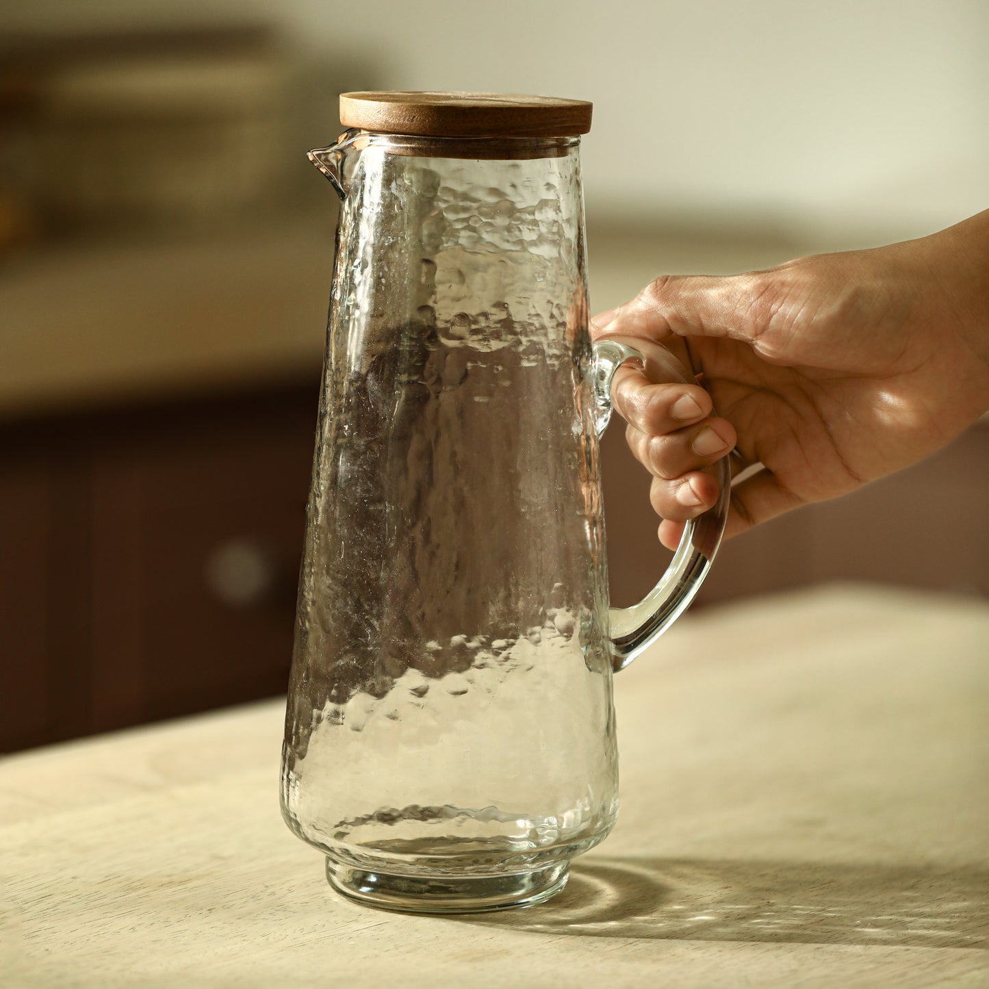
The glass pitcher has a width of 13.6 centimetres.
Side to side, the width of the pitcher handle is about 5.2 centimetres.
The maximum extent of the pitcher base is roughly 8.0 centimetres.
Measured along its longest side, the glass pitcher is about 26.7 centimetres.
